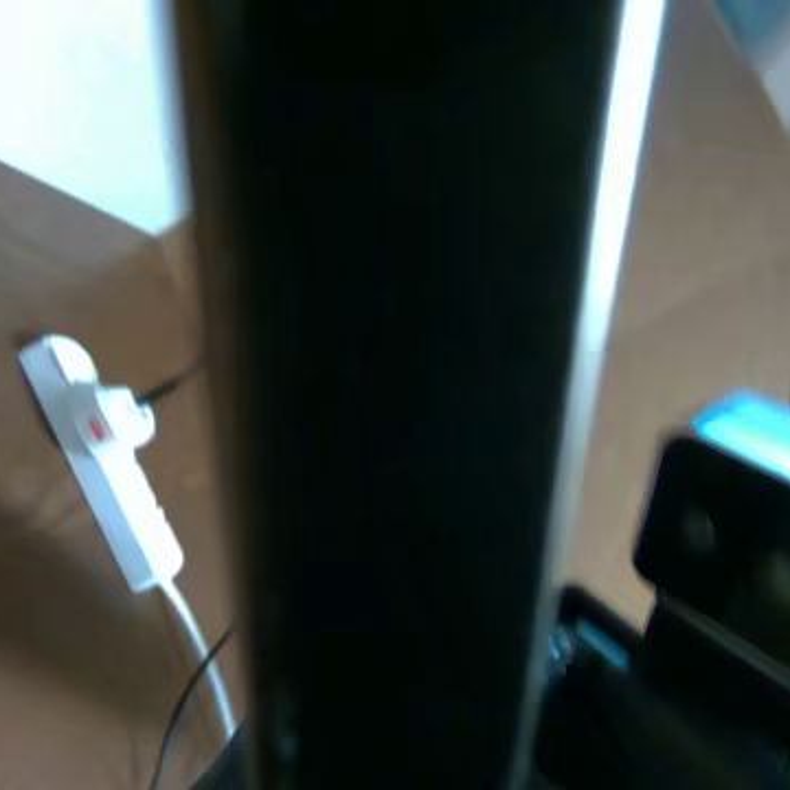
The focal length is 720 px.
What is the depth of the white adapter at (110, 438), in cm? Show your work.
Actual span ~ 20.8 cm
Edges: (59, 337), (177, 572)
Apparent span = sqrt((177 - 59)**2 + (572 - 337)**2) = 263 px
Depth = focal length * actual span / apparent span = 720 * 20.8 / 263 = 56.9 cm
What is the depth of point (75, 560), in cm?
49.7
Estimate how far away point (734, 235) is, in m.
0.872
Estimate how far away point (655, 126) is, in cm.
88.5
